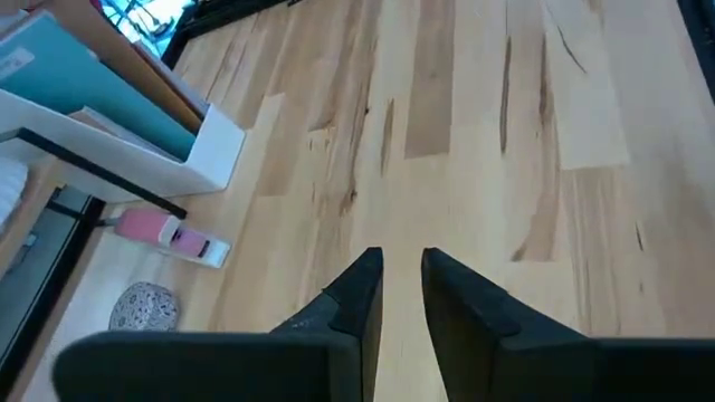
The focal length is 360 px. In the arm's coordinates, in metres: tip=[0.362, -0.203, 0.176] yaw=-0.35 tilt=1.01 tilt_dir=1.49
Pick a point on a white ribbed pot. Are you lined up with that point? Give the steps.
White ribbed pot: pixel (13, 169)
Going straight down, the gripper lands at: (480, 370)
Offset right in the picture ~ -0.363 m
Offset up in the picture ~ 0.171 m
Picture right, in the arm's axes = (cos(yaw), sin(yaw)) = (cos(-0.35), sin(-0.35)) = (0.939, -0.343)
Picture up, in the arm's axes = (-sin(yaw), cos(yaw)) = (0.343, 0.939)
Move = offset right * picture right + offset up * picture up = -0.363 * (0.939, -0.343) + 0.171 * (0.343, 0.939) = (-0.282, 0.285) m
Target = tip + move = (0.362, -0.203) + (-0.282, 0.285) = (0.080, 0.082) m
Distance to move = sqrt((-0.282)**2 + 0.285**2) = 0.401 m
Lined up (within 0.02 m)? 0.401 >= 0.02, so no
